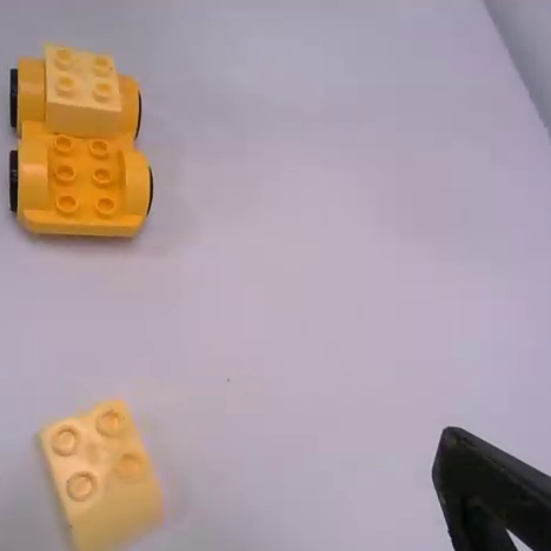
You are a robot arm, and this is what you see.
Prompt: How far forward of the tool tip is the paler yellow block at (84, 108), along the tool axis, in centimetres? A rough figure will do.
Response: 14

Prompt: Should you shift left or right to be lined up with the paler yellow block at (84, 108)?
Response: left

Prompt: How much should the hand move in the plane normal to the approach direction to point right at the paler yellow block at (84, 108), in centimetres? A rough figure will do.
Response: left by 6, up by 6

